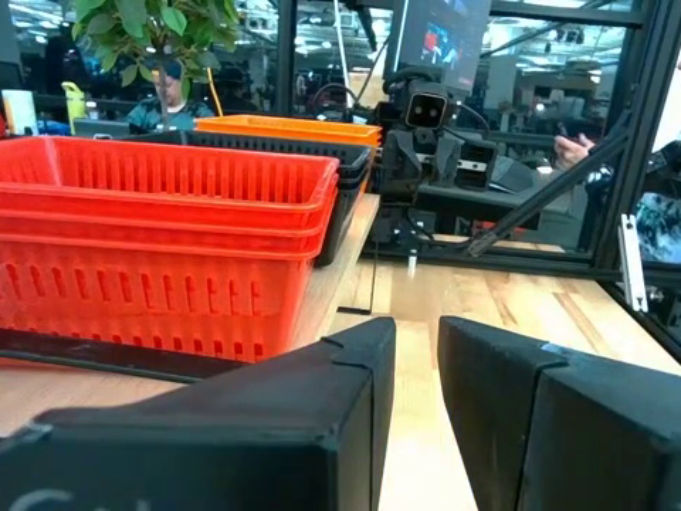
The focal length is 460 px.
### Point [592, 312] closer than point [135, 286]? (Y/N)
N.

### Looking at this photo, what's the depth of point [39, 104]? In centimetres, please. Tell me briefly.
In camera coordinates, point [39, 104] has a depth of 164.1 cm.

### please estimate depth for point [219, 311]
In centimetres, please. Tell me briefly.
The estimated depth of point [219, 311] from the camera is 19.6 cm.

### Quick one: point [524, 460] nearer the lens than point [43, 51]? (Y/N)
Y.

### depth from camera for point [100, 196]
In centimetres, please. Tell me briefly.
The range from the camera to point [100, 196] is 17.4 cm.

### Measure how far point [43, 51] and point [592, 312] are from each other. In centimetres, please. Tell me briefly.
The vector from point [43, 51] to point [592, 312] has a length of 316.7 cm.

